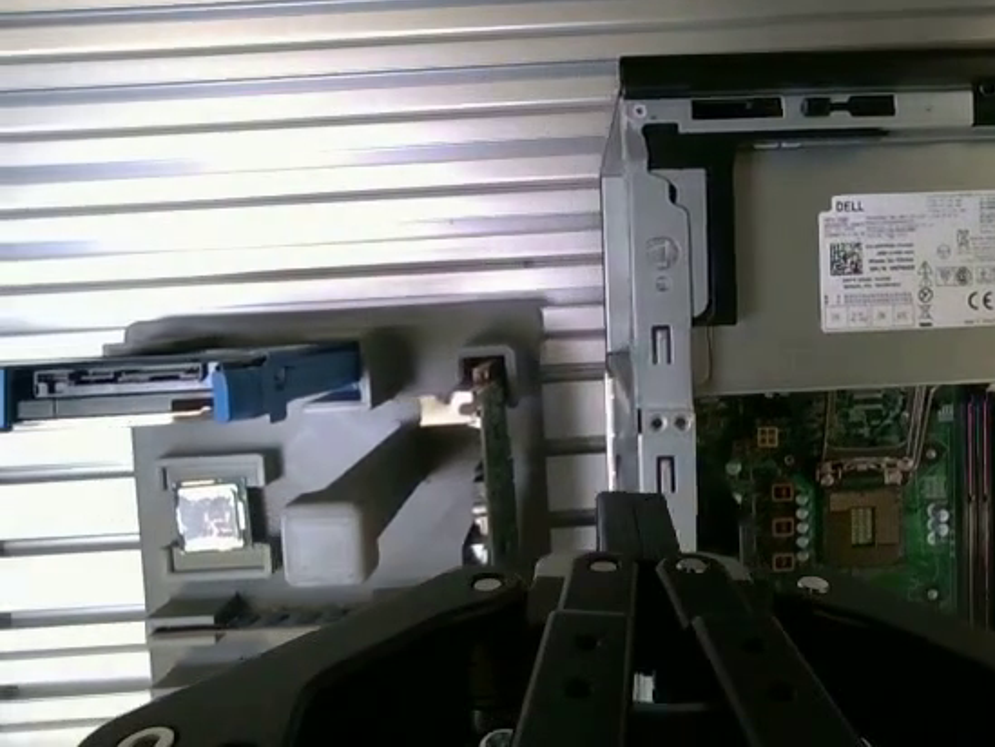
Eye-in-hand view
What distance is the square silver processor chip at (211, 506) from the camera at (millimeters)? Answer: 363 mm.
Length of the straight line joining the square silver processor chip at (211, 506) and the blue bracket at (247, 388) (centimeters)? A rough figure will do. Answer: 18 cm.
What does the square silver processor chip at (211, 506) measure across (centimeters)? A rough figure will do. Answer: 4 cm.
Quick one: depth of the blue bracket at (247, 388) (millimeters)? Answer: 223 mm.
